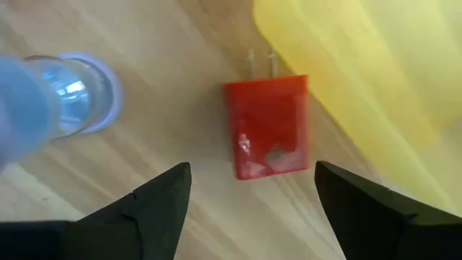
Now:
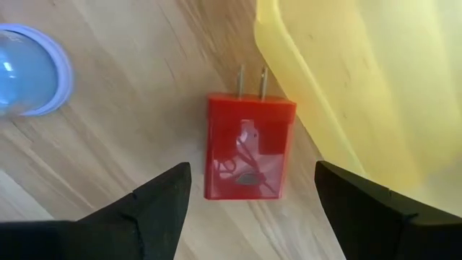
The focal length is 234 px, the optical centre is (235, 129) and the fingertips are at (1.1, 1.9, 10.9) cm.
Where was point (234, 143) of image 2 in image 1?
[256, 122]
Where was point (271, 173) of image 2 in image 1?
[294, 146]
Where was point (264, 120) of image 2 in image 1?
[280, 95]
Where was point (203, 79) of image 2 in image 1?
[216, 71]
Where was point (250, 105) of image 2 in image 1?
[264, 83]
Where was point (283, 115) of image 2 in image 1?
[296, 88]
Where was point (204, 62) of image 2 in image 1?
[214, 56]
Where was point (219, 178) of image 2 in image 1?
[248, 158]
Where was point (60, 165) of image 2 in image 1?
[101, 176]
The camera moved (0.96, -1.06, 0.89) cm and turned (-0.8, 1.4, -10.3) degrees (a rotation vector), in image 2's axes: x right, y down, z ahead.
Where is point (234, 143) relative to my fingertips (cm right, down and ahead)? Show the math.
Match in image 1: (256, 122)
Lens distortion: small
With the camera's turn undone = (256, 122) rotated by (0.8, -1.4, 10.3) degrees = (251, 122)
Disparity in y = 122 - 143 = -21 px
Pixels from centre = 122 - 129 = -7 px
Depth = (focal length · move down - pixels from centre · move ahead) / disparity = (234 · (-1.06) - (-7) · 0.89) / (-21) = (-248.04 - (-6.23)) / (-21) = -241.81 / (-21) = 11.5 cm
Right of the camera = (x - centre x) · depth / focal length = (234 - 235) · 11.5 / 234 = 0.0 cm
Down from the camera = (y - centre y) · depth / focal length = (143 - 129) · 11.5 / 234 = 0.7 cm
From the fingertips = (right, down, depth) - fingertips = (0.0, 0.7, 11.5) - (1.1, 1.9, 10.9) = (-1.1, -1.2, 0.6) cm
If I closed now, would that point be between the fingertips? maybe
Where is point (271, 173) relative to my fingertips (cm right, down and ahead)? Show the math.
Match in image 1: (294, 146)
Lens distortion: small
With the camera's turn undone = (294, 146) rotated by (0.8, -1.4, 10.3) degrees = (284, 152)
Disparity in y = 152 - 173 = -21 px
Pixels from centre = 152 - 129 = 23 px
Depth = (focal length · move down - pixels from centre · move ahead) / disparity = (234 · (-1.06) - 23 · 0.89) / (-21) = (-248.04 - 20.47) / (-21) = -268.51 / (-21) = 12.8 cm
Right of the camera = (x - centre x) · depth / focal length = (271 - 235) · 12.8 / 234 = 2.0 cm
Down from the camera = (y - centre y) · depth / focal length = (173 - 129) · 12.8 / 234 = 2.4 cm
From the fingertips = (right, down, depth) - fingertips = (2.0, 2.4, 12.8) - (1.1, 1.9, 10.9) = (0.9, 0.5, 1.9) cm
If I closed now, would that point be between the fingertips? no
